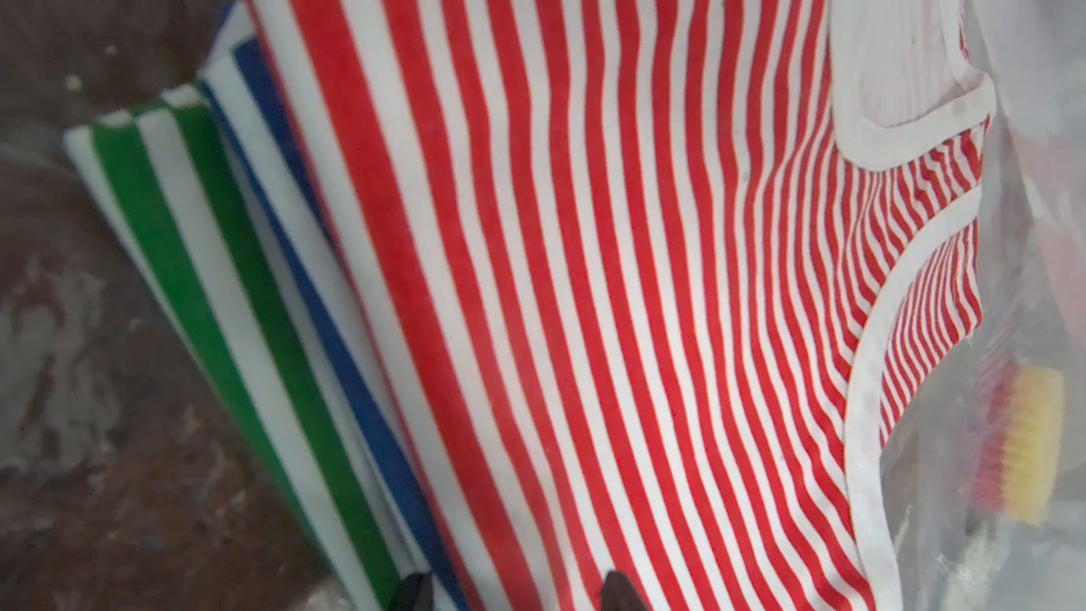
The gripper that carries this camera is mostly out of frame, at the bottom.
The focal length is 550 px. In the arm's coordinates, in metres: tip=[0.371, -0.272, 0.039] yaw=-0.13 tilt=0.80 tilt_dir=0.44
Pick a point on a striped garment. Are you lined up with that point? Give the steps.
Striped garment: at (646, 197)
Going straight down, the gripper lands at: (495, 587)
Offset right in the image ≈ 0.039 m
Offset up in the image ≈ 0.067 m
Image right, in the arm's axes = (cos(yaw), sin(yaw)) = (cos(-0.13), sin(-0.13)) = (0.992, -0.130)
Image up, in the arm's axes = (-sin(yaw), cos(yaw)) = (0.130, 0.992)
Move = offset right · image right + offset up · image up = 0.039 · (0.992, -0.130) + 0.067 · (0.130, 0.992) = (0.047, 0.061) m
New position = tip + move = (0.371, -0.272) + (0.047, 0.061) = (0.418, -0.211) m
Length of the move = √(0.047² + 0.061²) = 0.077 m
Lined up (within 0.02 m)? 0.077 ≥ 0.02, so no
